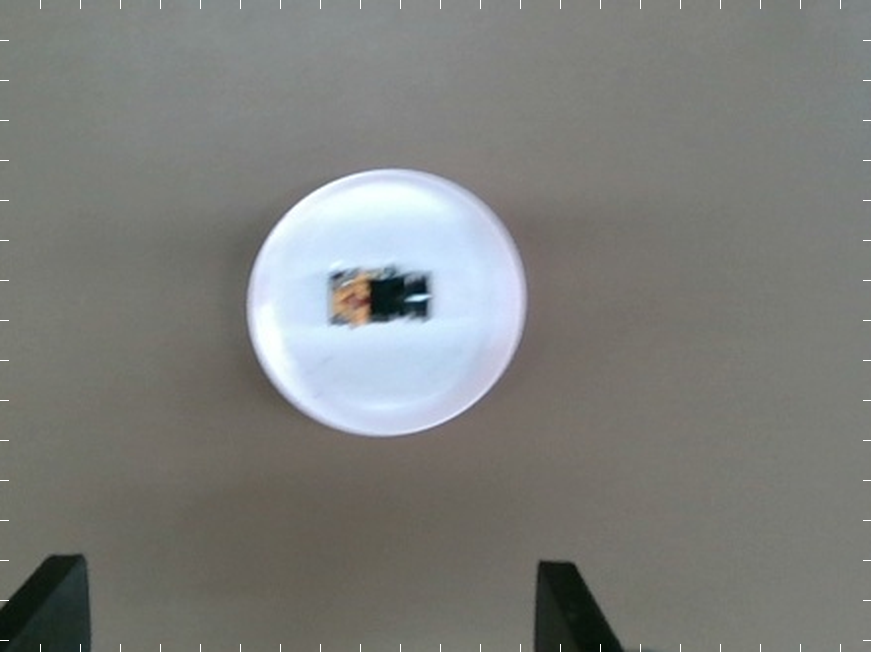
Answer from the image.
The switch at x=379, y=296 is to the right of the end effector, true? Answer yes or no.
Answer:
Yes
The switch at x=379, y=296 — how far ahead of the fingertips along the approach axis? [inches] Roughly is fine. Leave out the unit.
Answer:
14
